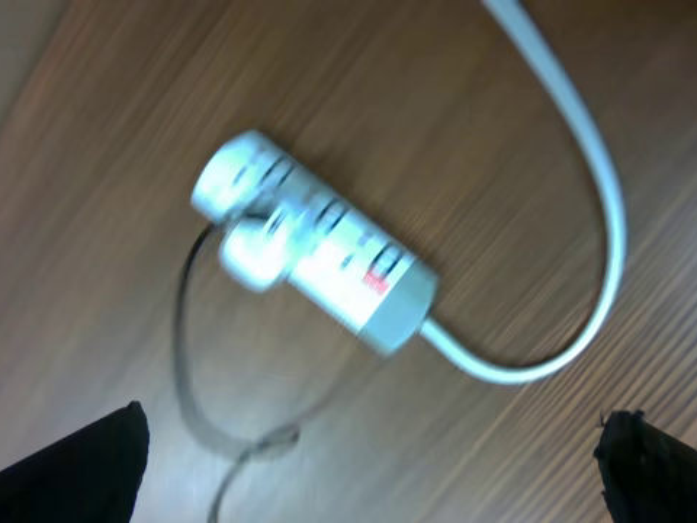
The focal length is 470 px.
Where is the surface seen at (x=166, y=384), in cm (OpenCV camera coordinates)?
(-16.1, 10.9, 42.5)

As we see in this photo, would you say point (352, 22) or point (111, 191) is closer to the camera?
point (352, 22)

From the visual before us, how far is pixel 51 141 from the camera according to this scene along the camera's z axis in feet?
1.468

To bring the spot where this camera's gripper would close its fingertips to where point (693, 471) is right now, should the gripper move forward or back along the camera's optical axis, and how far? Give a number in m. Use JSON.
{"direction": "back", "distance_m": 0.029}

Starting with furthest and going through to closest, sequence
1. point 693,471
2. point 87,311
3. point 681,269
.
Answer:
point 87,311 → point 681,269 → point 693,471

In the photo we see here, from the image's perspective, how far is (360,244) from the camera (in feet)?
1.167

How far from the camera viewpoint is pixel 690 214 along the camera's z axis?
1.061 ft

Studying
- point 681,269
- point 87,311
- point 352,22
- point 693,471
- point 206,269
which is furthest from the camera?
point 87,311

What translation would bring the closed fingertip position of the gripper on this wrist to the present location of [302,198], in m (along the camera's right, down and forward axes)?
(-0.039, -0.082, 0.264)

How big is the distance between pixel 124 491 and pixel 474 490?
33.9 cm

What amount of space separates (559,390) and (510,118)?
0.210 m

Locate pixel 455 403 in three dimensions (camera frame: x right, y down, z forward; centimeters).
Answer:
(8.4, 11.1, 36.7)

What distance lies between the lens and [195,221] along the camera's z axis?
41.5 cm

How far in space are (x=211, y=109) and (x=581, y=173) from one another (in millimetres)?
305

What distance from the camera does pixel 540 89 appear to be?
0.345 meters

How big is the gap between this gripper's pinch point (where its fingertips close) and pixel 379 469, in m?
0.318

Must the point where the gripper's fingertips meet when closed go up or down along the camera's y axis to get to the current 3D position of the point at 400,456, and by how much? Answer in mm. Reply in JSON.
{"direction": "down", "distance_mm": 123}

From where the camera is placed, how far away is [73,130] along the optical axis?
1.449ft

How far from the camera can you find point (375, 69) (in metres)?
0.376

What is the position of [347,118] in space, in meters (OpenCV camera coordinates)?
(0.000, -0.116, 0.382)

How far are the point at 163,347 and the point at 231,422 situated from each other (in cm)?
8.9

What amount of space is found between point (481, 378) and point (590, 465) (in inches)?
4.05

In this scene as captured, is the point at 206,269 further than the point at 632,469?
Yes

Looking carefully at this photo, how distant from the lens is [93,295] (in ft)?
1.446

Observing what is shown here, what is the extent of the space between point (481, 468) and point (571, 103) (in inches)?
11.30

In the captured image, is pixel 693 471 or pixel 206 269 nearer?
pixel 693 471

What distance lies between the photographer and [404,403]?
37.6cm
